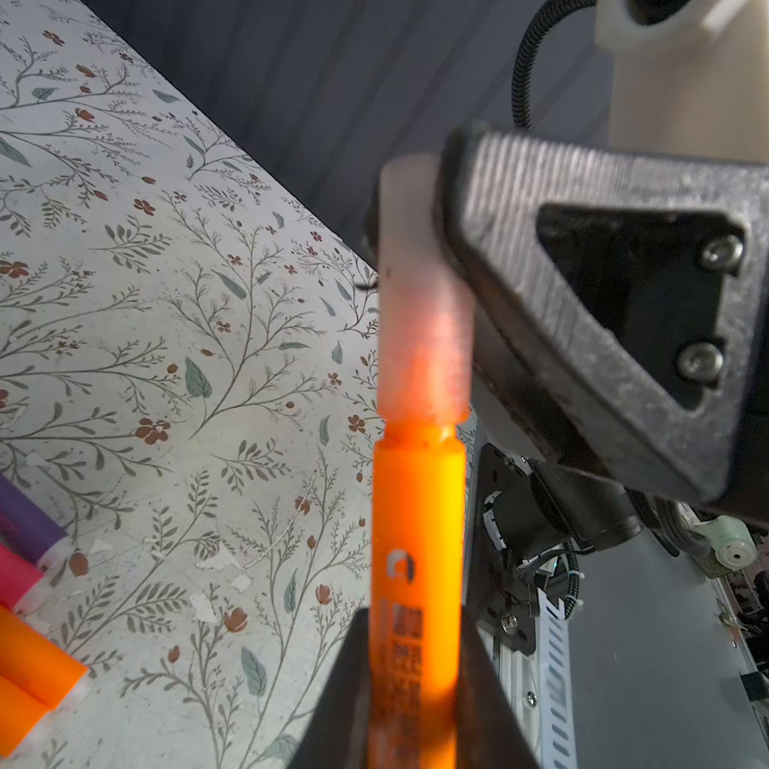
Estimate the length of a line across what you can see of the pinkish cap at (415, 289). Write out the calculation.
Actual span ≈ 1.4 cm
Edges: (379, 289), (470, 289)
Span in the image = 470 − 379 = 91 px
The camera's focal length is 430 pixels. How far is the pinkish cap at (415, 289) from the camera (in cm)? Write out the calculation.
Distance from the camera = focal length × actual span / span in the image = 430 × 1.4 / 91 = 6.6 cm
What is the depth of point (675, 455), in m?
0.08
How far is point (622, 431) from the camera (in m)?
0.08
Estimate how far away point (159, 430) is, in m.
0.27
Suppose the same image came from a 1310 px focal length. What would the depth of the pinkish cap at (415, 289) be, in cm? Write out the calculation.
Distance from the camera = focal length × actual span / span in the image = 1310 × 1.4 / 91 = 20.2 cm
